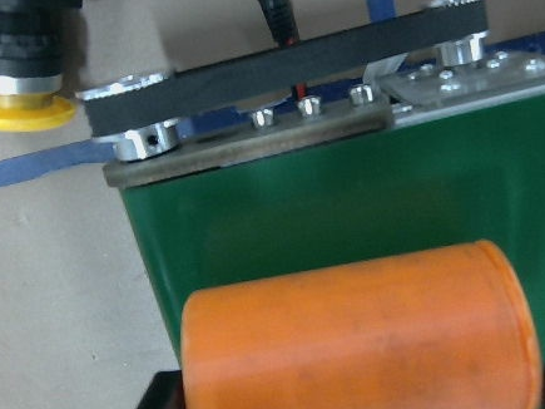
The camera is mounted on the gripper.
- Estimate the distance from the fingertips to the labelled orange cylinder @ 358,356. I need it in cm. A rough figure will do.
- 3 cm
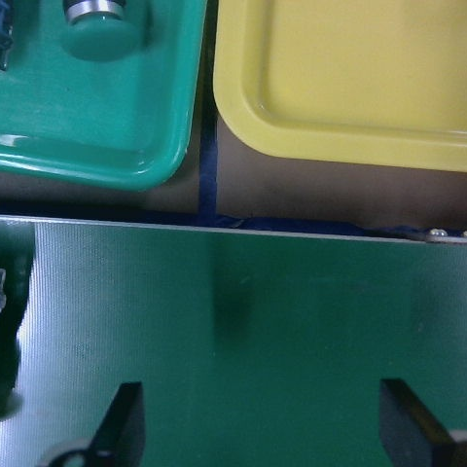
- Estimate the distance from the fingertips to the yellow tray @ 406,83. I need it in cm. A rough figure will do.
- 19 cm
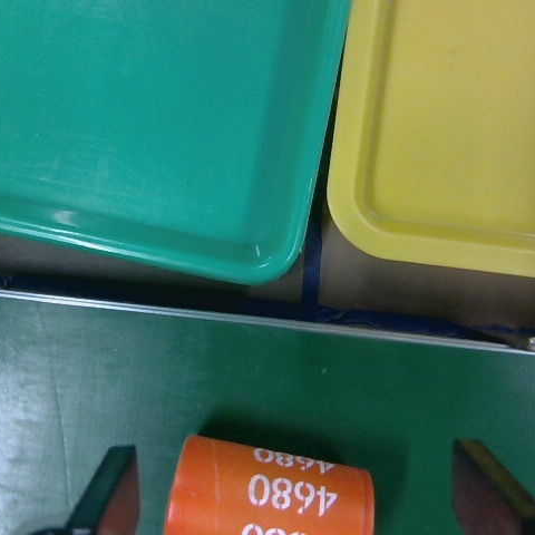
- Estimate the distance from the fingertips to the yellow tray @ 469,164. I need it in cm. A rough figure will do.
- 21 cm
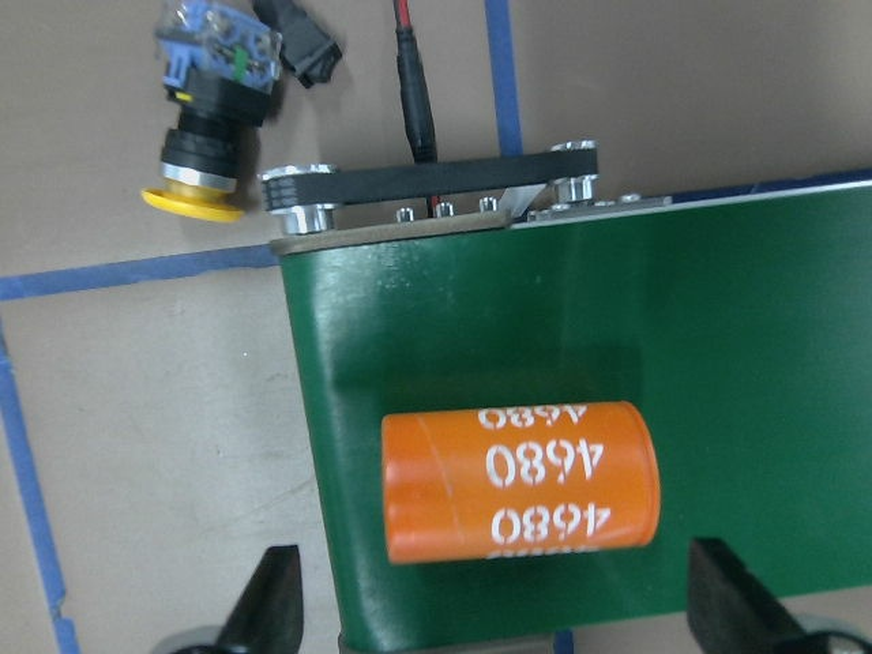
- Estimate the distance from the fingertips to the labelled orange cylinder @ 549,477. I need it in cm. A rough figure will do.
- 3 cm
